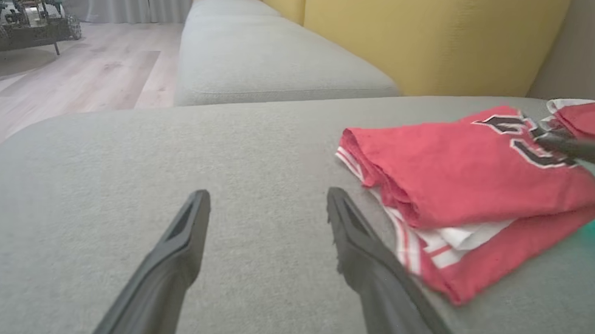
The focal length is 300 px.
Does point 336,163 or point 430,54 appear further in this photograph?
point 430,54

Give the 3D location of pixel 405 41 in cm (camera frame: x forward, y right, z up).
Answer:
(76.6, 27.2, 32.1)

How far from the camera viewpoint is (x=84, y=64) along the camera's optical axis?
68.17 inches

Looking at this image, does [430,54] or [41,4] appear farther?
[41,4]

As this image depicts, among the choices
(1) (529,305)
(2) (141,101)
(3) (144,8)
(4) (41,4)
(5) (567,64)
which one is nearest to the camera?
(1) (529,305)

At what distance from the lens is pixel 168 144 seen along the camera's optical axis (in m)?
0.354

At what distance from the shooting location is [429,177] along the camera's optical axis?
0.929 feet

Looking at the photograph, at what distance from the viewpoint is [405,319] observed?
0.063 m

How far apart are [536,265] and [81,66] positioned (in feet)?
7.336

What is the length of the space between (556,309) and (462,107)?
372 mm

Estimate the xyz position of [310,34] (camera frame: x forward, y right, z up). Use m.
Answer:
(1.057, 0.045, 0.480)

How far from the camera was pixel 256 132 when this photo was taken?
390 millimetres

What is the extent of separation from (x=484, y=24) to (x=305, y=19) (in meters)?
0.980

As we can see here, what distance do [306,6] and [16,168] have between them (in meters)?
1.430

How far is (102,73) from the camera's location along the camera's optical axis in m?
1.604

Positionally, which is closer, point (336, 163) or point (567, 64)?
point (336, 163)

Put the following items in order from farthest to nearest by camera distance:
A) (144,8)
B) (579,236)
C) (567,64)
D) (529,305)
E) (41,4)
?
1. (144,8)
2. (41,4)
3. (567,64)
4. (579,236)
5. (529,305)

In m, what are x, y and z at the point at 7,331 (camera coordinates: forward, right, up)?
(0.171, -0.189, -0.109)

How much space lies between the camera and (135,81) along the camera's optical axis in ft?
5.011

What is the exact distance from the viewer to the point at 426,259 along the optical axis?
9.76 inches

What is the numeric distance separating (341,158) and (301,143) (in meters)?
0.059

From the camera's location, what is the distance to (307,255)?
9.56 inches

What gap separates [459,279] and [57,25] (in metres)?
2.943
